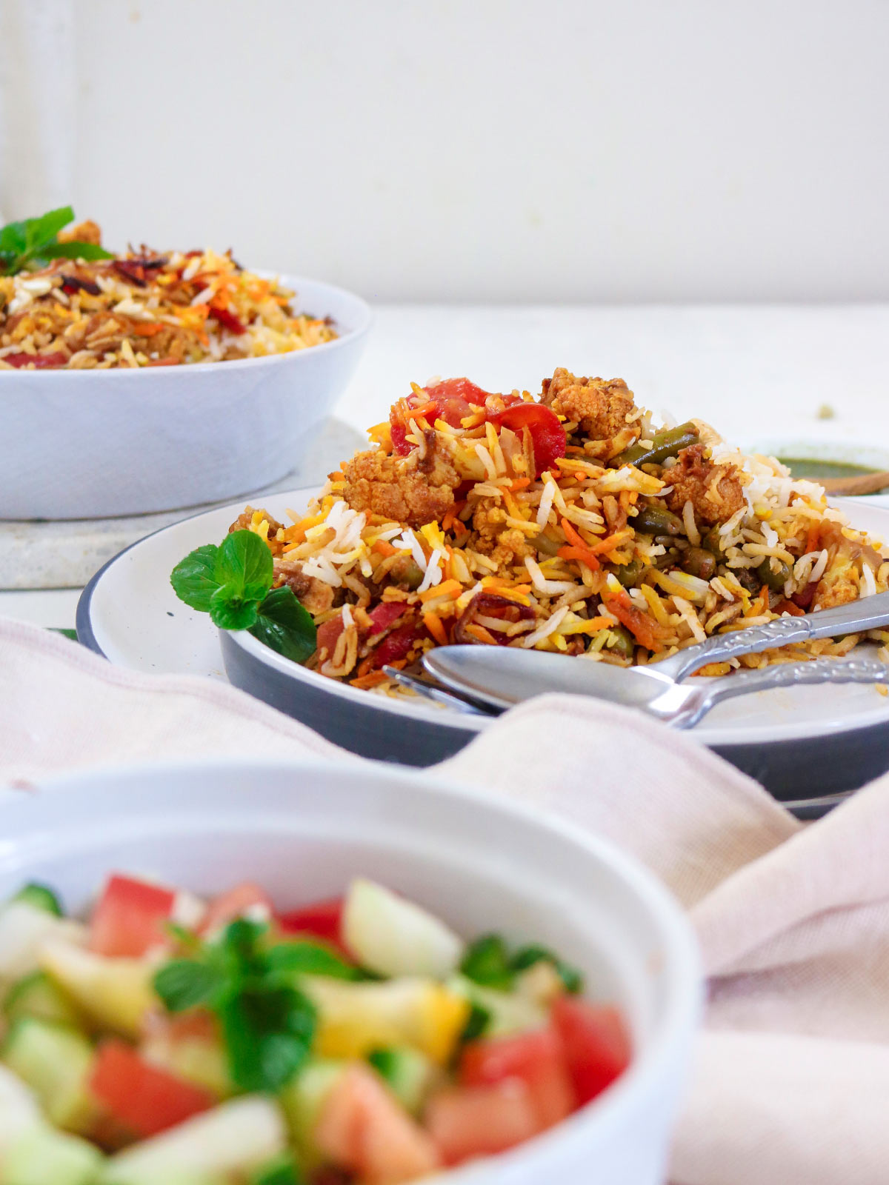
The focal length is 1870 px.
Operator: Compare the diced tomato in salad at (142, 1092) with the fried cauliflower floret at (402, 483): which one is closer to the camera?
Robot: The diced tomato in salad is nearer the lens.
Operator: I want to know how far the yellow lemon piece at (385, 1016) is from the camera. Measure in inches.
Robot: It's 12 inches away.
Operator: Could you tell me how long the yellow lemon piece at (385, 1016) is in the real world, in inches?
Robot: It's 1 inch long.
